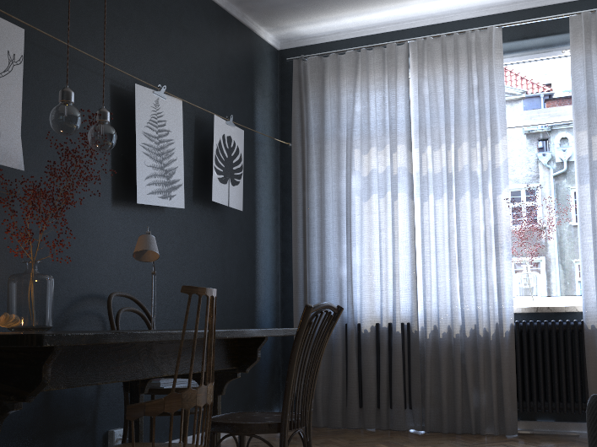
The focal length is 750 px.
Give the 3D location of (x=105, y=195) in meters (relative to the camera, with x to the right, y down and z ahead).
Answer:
(-1.01, -0.15, 3.97)

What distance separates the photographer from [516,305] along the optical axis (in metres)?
5.11

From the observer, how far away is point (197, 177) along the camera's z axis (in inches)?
190

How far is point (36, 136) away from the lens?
3.55 meters

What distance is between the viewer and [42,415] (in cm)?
346

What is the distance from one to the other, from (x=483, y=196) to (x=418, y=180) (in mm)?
489

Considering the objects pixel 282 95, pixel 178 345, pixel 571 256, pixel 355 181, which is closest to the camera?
pixel 178 345

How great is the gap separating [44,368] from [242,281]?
10.9 feet

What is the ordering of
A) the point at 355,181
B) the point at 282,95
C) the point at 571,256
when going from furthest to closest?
the point at 282,95, the point at 355,181, the point at 571,256

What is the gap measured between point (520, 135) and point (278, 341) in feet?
7.80

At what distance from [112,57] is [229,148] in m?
1.12

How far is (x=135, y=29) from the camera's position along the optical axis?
4319 mm

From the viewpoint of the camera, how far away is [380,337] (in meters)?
5.30

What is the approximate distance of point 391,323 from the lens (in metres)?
5.27

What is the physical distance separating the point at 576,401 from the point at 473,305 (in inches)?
35.1

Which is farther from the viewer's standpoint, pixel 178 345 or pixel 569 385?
pixel 569 385

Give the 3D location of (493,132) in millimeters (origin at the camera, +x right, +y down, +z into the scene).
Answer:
(1328, -618, 5063)

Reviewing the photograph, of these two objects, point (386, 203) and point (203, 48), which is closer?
point (203, 48)

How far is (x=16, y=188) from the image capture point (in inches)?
126

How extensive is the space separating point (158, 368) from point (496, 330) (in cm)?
298

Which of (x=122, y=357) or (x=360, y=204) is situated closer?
(x=122, y=357)

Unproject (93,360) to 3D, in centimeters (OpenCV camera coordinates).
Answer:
(-62, 42, 229)

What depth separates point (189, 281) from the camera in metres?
4.66
